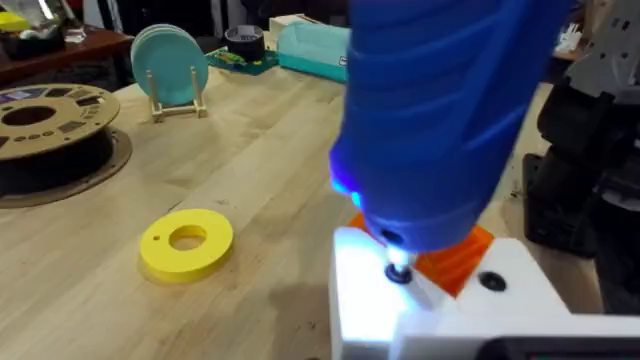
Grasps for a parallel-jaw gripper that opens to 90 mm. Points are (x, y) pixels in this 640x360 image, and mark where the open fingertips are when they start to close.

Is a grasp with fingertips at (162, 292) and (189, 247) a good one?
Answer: Yes

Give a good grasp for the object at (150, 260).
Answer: [[191, 246], [242, 233]]

